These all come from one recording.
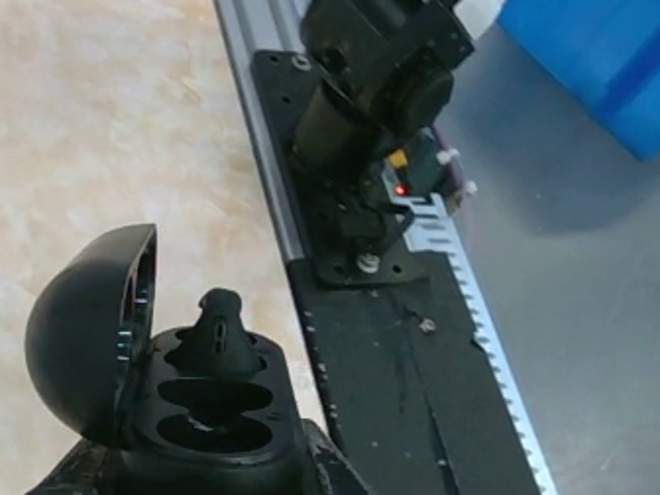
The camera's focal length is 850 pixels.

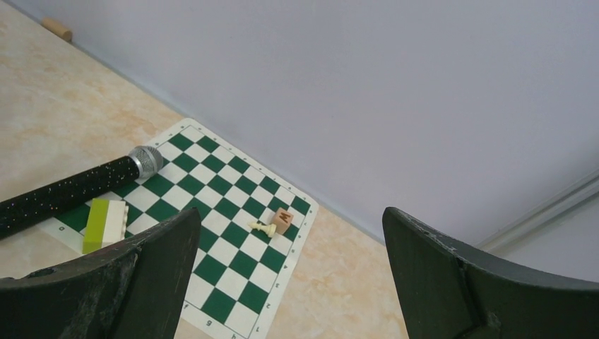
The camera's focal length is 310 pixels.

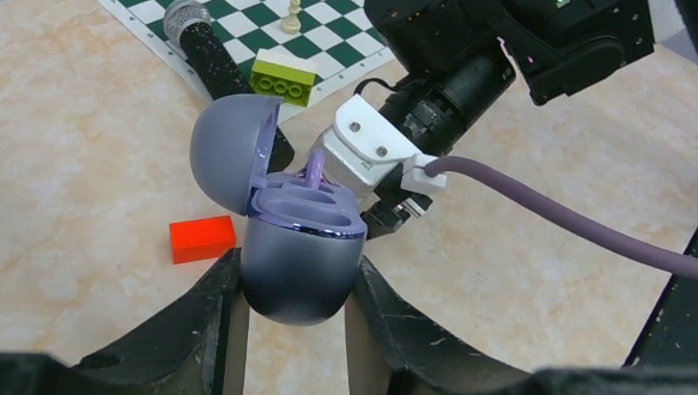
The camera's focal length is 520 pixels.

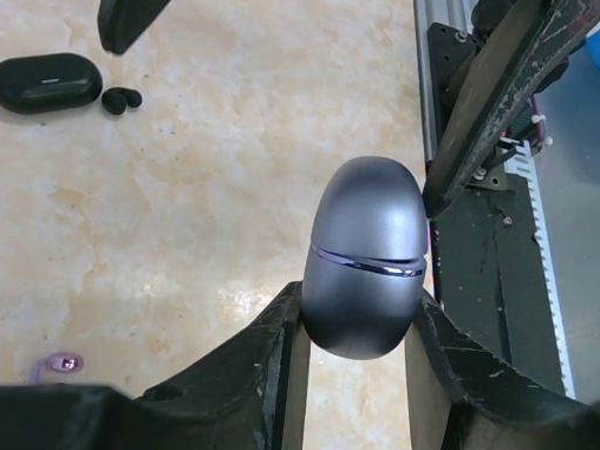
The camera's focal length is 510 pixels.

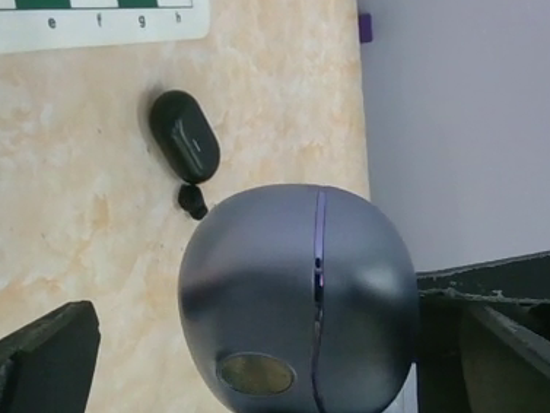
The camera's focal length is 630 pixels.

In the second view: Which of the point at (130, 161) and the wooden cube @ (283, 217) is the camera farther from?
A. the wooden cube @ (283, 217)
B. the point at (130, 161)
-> A
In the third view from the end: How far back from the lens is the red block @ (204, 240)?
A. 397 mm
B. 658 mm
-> A
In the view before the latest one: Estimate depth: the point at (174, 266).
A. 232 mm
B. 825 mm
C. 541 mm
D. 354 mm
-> D
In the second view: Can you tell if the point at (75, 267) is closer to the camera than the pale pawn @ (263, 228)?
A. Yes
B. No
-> A
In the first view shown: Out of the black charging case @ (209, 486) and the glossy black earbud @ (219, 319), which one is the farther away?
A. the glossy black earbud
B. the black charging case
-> A
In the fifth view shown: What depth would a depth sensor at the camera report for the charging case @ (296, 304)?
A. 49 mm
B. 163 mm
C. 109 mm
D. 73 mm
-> C
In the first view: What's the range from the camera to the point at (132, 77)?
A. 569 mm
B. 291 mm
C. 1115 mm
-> A
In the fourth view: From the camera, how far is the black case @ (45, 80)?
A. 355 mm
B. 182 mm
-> A
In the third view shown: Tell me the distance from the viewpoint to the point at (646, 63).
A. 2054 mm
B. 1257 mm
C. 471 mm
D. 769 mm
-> D
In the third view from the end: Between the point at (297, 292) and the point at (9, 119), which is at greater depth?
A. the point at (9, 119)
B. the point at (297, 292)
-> A
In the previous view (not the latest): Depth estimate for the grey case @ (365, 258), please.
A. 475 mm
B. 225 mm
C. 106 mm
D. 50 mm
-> C
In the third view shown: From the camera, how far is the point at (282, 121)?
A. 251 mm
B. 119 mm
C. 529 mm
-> C
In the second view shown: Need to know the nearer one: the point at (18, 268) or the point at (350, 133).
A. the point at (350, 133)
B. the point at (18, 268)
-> B
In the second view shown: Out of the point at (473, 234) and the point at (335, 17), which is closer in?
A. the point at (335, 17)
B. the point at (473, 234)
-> A
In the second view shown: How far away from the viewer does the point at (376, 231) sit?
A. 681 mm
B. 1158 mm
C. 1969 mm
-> A
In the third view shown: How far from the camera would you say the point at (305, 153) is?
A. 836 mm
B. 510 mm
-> B
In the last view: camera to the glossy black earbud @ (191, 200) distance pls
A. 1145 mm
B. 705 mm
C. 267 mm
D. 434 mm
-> D
